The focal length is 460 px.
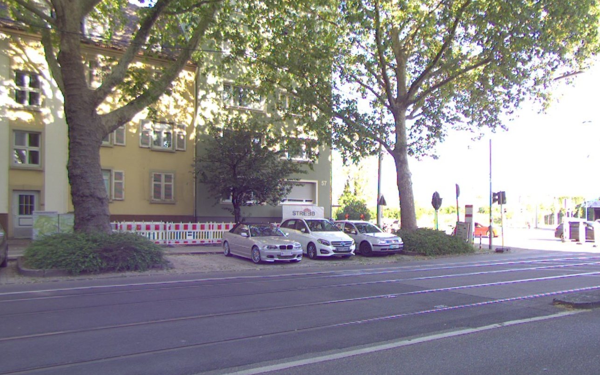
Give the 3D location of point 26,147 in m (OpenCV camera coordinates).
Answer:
(-13.91, -1.96, 23.94)

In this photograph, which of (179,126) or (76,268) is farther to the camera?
(179,126)

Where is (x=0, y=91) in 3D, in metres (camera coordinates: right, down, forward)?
(-14.64, -4.49, 23.16)

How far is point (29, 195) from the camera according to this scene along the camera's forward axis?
78.0ft

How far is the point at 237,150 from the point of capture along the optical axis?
89.2 feet

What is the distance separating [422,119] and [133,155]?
16283 mm

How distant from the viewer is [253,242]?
16084 mm

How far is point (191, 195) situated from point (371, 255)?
13.8 meters

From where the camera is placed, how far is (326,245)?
17.3 metres

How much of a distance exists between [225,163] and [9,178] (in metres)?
11.3

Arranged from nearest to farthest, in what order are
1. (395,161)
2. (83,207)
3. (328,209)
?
(83,207) → (395,161) → (328,209)

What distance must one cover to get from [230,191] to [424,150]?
39.9 ft

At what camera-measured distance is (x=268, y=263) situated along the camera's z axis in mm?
15331

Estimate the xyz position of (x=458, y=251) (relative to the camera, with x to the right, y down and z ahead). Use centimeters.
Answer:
(713, 277, 2036)

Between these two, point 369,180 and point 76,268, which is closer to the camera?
point 76,268

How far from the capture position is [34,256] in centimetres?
1267

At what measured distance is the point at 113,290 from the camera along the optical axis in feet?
27.8

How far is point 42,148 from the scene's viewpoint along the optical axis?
23972 millimetres

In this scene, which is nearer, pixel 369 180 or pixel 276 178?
pixel 276 178

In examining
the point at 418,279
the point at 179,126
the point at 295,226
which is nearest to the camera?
the point at 418,279

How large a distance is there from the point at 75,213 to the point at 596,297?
1369 centimetres

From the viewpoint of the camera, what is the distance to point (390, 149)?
75.5 ft

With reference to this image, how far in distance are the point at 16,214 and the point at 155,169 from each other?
7.24 m
